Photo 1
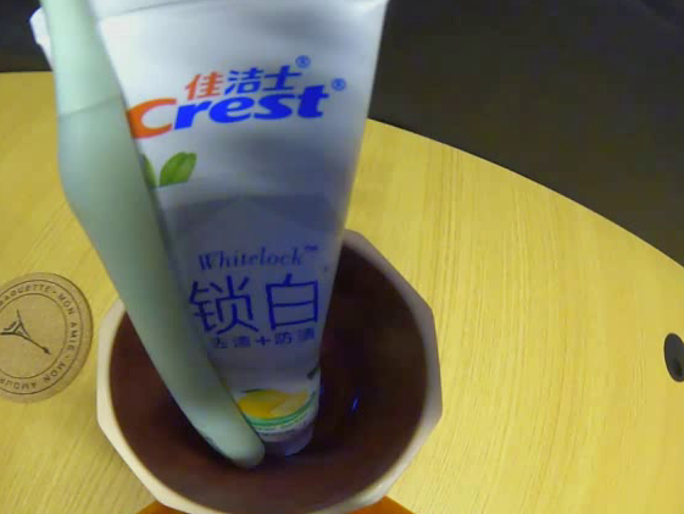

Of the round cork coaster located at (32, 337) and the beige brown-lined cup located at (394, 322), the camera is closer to the beige brown-lined cup.
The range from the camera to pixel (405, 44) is 24 centimeters.
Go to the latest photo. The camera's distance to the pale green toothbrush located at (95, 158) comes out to 5 centimeters.
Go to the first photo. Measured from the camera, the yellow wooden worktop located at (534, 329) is 26 centimeters away.
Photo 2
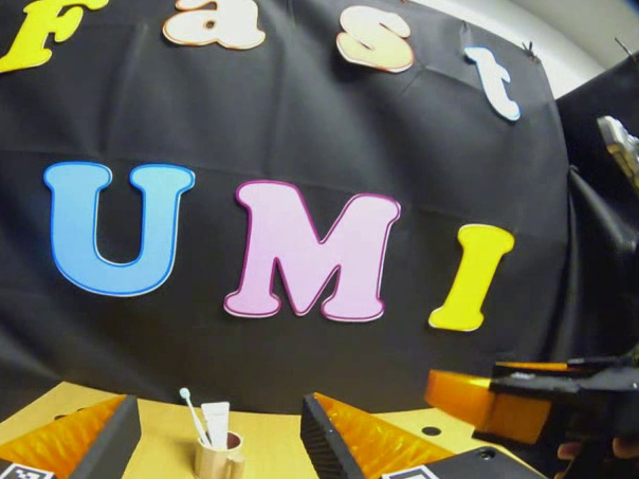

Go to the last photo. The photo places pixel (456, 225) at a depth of 81 centimeters.
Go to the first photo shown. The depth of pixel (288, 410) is 10 centimeters.
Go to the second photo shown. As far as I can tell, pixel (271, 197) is 69 centimeters from the camera.
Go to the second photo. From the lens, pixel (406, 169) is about 78 centimeters away.
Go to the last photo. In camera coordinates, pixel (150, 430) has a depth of 55 centimeters.
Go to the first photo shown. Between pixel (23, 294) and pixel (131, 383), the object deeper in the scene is pixel (23, 294).
